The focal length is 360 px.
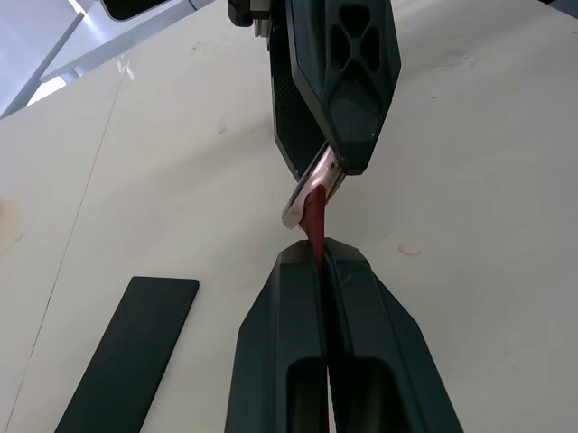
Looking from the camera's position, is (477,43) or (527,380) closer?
(527,380)

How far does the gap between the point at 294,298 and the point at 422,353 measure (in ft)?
0.080

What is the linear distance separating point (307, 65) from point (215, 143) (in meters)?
0.231

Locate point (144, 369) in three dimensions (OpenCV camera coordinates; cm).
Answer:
(-7.3, 8.0, 18.5)

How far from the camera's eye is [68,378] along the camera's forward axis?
0.206 m

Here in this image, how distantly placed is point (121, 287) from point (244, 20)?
0.186m

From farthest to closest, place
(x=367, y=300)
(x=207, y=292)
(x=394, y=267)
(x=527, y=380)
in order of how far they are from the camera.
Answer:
(x=207, y=292), (x=394, y=267), (x=527, y=380), (x=367, y=300)

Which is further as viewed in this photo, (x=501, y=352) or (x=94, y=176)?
(x=94, y=176)

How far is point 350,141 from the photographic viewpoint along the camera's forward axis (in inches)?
3.38

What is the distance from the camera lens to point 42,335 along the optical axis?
240 mm

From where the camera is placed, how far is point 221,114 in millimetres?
336

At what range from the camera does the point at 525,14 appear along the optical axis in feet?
0.807

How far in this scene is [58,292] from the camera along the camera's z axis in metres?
0.265

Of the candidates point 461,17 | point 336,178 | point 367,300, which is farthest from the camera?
point 461,17

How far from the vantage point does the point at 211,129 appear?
325 millimetres

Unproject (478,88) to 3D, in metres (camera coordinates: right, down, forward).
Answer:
(0.121, -0.080, 0.218)

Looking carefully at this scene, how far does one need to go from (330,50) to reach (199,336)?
0.518 feet

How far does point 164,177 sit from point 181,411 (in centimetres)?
19.7

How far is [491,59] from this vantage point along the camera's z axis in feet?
0.755

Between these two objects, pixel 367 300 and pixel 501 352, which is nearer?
pixel 367 300

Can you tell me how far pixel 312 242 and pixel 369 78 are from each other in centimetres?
4.3

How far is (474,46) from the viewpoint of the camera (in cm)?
24.5

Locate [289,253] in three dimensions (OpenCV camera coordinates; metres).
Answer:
(0.001, 0.008, 0.084)
